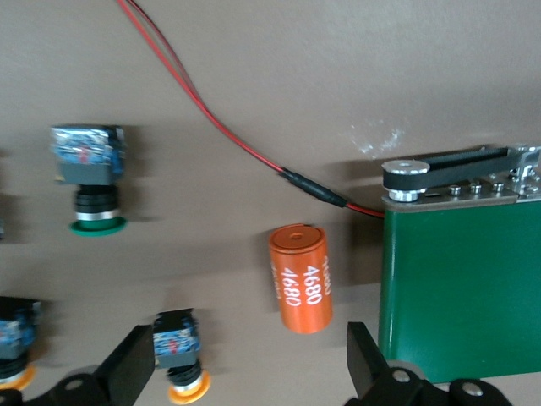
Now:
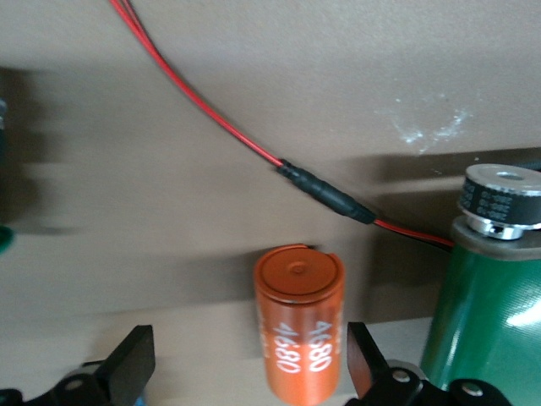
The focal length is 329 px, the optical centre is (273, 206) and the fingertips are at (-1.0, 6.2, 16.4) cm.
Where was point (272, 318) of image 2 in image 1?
[280, 266]
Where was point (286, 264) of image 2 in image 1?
[289, 234]
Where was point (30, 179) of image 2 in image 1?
[134, 187]
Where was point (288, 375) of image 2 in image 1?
[294, 308]
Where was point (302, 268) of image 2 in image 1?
[299, 236]
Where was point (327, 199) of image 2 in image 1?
[312, 191]
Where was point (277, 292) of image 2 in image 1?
[282, 248]
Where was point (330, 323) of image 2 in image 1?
[318, 269]
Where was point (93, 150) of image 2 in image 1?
[171, 168]
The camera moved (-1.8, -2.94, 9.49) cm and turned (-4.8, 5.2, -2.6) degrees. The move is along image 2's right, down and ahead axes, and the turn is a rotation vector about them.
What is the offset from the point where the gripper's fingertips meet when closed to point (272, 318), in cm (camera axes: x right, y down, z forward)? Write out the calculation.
Same point in image 1: (280, 266)
Lens distortion: small
With the camera's turn undone = (280, 266) rotated by (4.8, -5.2, 2.6) degrees = (248, 238)
Disparity in y = 238 - 318 = -80 px
Pixels from centre = 238 - 206 = 32 px
Depth = (focal length · move down - pixels from centre · move ahead) / disparity = (329 · (-2.94) - 32 · 9.49) / (-80) = (-967.26 - 303.68) / (-80) = -1270.94 / (-80) = 15.9 cm
Right of the camera = (x - centre x) · depth / focal length = (272 - 273) · 15.9 / 329 = 0.0 cm
Down from the camera = (y - centre y) · depth / focal length = (318 - 206) · 15.9 / 329 = 5.4 cm
Offset = (right, down, depth) - fingertips = (0.0, 5.4, 15.9) - (-1.0, 6.2, 16.4) = (1.0, -0.8, -0.5) cm
Is that point where the fingertips would close? yes
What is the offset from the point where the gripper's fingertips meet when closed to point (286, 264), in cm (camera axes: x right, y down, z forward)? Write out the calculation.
Same point in image 1: (289, 234)
Lens distortion: small
With the camera's turn undone = (289, 234) rotated by (4.8, -5.2, 2.6) degrees = (258, 206)
Disparity in y = 206 - 264 = -58 px
Pixels from centre = 206 - 206 = 0 px
Depth = (focal length · move down - pixels from centre · move ahead) / disparity = (329 · (-2.94) - 0 · 9.49) / (-58) = (-967.26 - 0) / (-58) = -967.26 / (-58) = 16.7 cm
Right of the camera = (x - centre x) · depth / focal length = (286 - 273) · 16.7 / 329 = 0.7 cm
Down from the camera = (y - centre y) · depth / focal length = (264 - 206) · 16.7 / 329 = 2.9 cm
Offset = (right, down, depth) - fingertips = (0.7, 2.9, 16.7) - (-1.0, 6.2, 16.4) = (1.7, -3.3, 0.3) cm
Is that point where the fingertips would close? no
